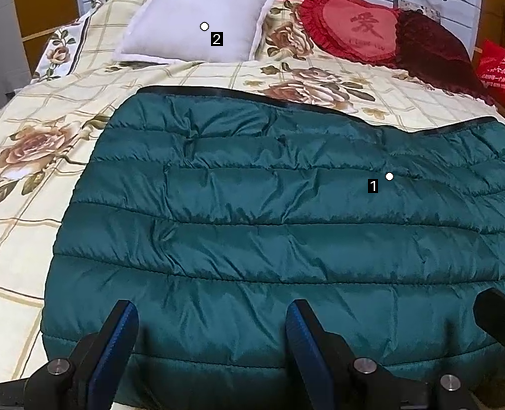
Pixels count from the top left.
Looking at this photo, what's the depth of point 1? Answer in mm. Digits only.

196

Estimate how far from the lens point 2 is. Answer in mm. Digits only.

743

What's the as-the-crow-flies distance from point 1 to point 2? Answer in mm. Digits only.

754

